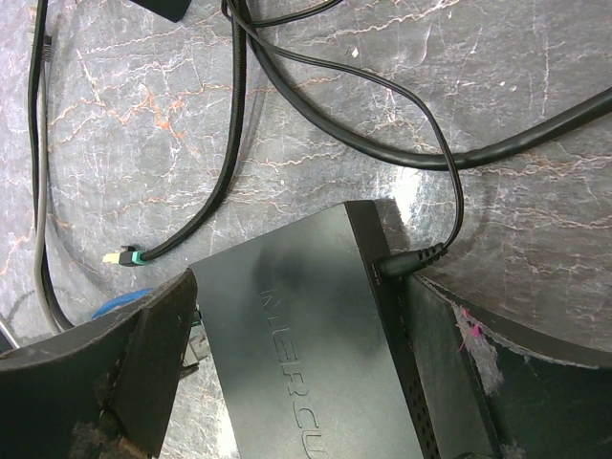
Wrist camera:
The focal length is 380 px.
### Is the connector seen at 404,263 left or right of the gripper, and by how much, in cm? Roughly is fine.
right: 4 cm

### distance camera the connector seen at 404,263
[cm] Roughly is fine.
14 cm

